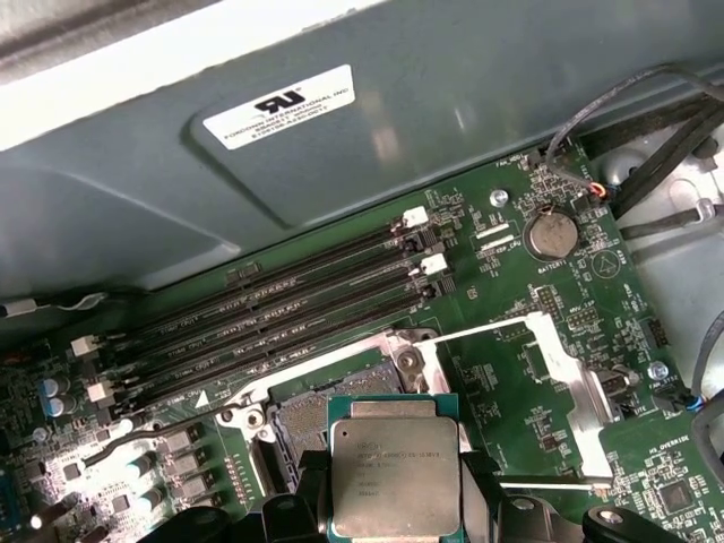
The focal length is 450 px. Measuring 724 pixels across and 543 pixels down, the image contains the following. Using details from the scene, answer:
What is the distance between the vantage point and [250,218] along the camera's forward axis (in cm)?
15.7

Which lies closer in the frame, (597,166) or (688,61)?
(688,61)

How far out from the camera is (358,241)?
7.74 inches

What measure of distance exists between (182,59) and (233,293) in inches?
6.09

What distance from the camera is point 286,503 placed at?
0.358ft

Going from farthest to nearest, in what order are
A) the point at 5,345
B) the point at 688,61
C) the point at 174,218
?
the point at 5,345, the point at 688,61, the point at 174,218

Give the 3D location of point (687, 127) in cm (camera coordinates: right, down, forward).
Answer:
(14.9, -6.9, 20.2)

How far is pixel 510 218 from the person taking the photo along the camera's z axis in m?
0.20

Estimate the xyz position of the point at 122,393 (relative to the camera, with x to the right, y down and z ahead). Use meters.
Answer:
(-0.103, 0.049, 0.190)

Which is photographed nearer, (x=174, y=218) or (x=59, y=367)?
(x=174, y=218)

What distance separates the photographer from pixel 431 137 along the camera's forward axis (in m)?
0.14

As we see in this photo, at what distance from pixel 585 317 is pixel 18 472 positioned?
0.26 meters

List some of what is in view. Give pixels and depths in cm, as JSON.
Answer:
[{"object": "cpu cover", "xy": [567, 381], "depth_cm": 19.0}]

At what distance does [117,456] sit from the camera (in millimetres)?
197

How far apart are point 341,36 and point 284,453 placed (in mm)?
168

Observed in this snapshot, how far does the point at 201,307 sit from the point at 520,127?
15.3 centimetres

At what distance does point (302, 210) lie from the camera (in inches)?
6.79

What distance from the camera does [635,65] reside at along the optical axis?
0.15 meters
